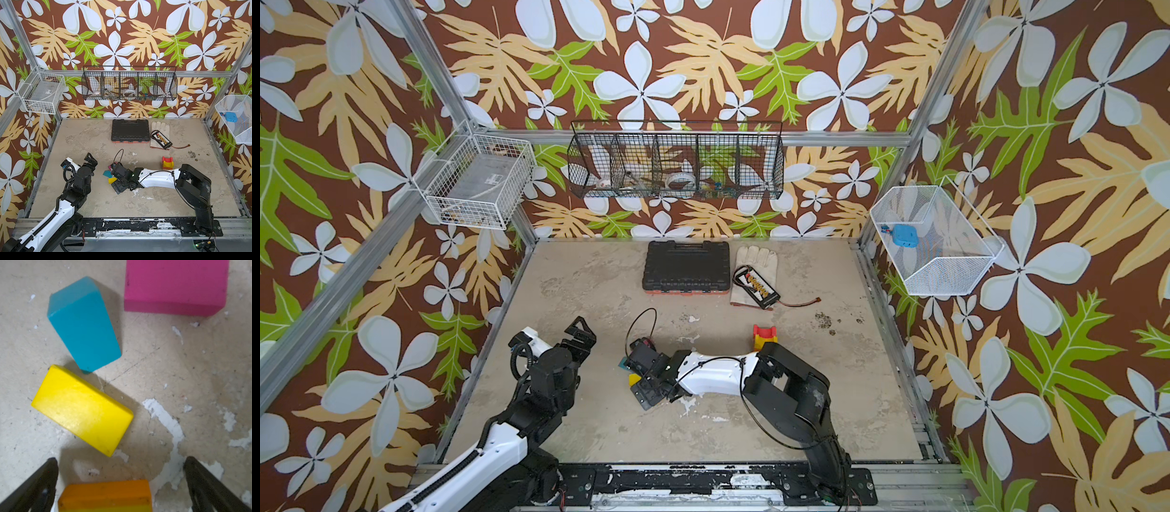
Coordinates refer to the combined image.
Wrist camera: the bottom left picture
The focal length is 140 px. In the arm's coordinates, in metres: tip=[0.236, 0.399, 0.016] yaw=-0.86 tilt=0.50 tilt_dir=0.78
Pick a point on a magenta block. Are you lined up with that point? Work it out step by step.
Magenta block: pixel (176, 286)
Where the gripper would land: (118, 462)
Error right in the image ≈ 0.035 m
Error up in the image ≈ 0.105 m
Image right, in the arm's axes = (cos(yaw), sin(yaw)) = (cos(-0.86), sin(-0.86)) = (0.652, -0.758)
Image up, in the arm's axes = (-sin(yaw), cos(yaw)) = (0.758, 0.652)
Move = error right × image right + error up × image up = 0.035 × (0.652, -0.758) + 0.105 × (0.758, 0.652) = (0.102, 0.042) m
Target = tip + move = (0.236, 0.399) + (0.102, 0.042) = (0.338, 0.441) m
Distance to move = √(0.102² + 0.042²) = 0.110 m
Lined up (within 0.02 m)? 0.110 ≥ 0.02, so no
